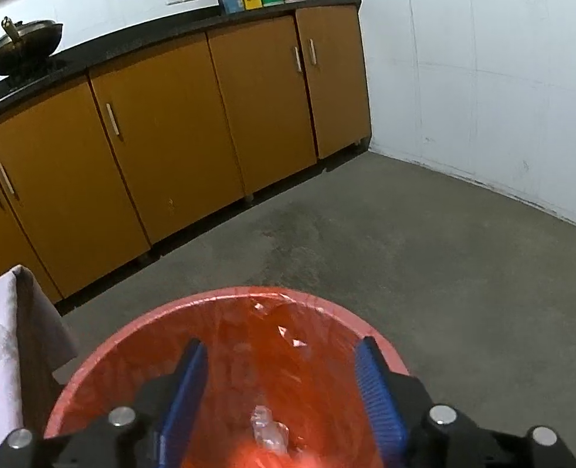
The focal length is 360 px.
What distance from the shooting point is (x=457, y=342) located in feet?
2.545

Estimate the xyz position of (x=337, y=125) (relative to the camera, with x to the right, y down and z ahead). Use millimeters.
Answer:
(222, -487, 1557)

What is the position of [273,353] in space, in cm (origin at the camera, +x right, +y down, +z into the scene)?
(-1.4, 11.5, 33.2)

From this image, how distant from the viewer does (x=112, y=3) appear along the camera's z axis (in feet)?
4.088

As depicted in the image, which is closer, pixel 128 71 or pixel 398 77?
pixel 128 71

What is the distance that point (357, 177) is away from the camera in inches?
61.41

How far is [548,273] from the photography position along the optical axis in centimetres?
88.2

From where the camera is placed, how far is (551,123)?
96.9 centimetres

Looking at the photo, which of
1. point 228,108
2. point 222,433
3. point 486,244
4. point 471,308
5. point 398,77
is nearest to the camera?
point 222,433

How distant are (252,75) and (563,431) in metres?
1.418

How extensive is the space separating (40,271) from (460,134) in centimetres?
164.7

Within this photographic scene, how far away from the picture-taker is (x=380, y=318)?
89.5 centimetres

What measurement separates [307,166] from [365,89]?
0.481 meters

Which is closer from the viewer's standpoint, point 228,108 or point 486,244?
point 486,244

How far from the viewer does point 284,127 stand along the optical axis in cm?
140.4

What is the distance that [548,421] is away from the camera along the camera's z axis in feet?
1.759

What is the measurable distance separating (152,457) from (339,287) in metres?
0.979

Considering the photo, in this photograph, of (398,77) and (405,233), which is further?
(398,77)

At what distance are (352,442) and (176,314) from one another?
0.672 feet

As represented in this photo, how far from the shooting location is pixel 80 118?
92.4 centimetres

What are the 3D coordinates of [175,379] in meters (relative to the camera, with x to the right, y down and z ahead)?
(-0.031, 0.039, 0.089)

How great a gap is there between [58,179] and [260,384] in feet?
3.135

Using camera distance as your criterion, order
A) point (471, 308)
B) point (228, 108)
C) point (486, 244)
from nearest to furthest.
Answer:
1. point (471, 308)
2. point (486, 244)
3. point (228, 108)
